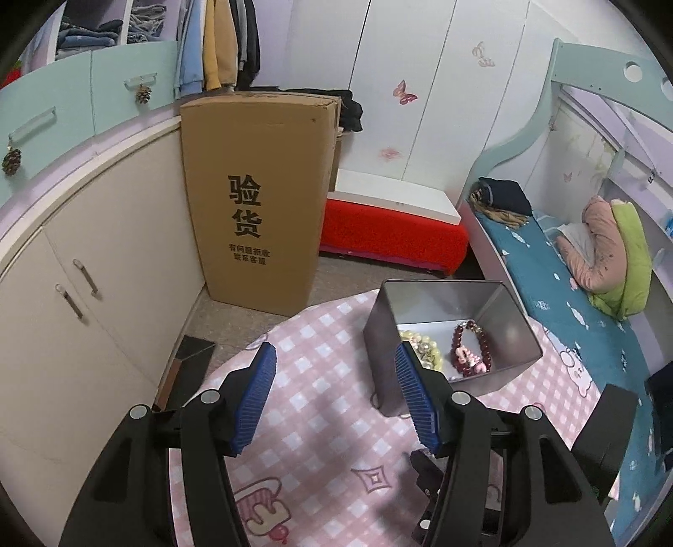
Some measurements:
Along the camera's viewing axis, the spot at (373, 172) is 138 cm out.
Along the camera's viewing axis, the spot at (193, 339) is 95 cm out.
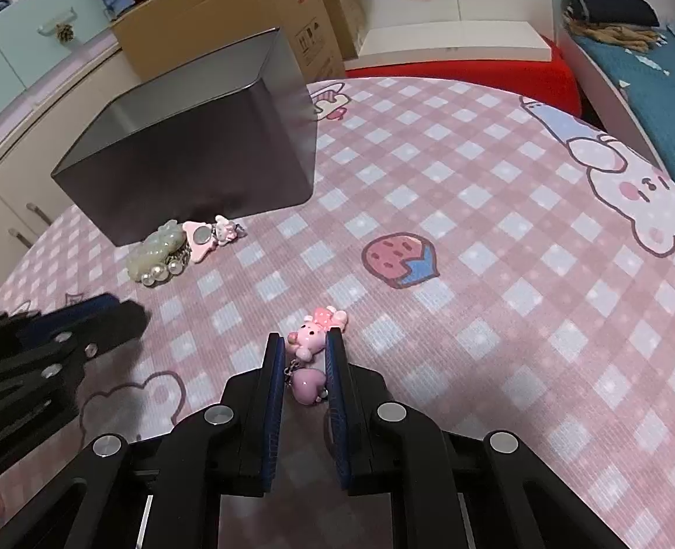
Along the camera's viewing axis, the spot at (432, 109) is 20 cm out.
Along the camera's viewing axis, the spot at (257, 130) is 14 cm out.
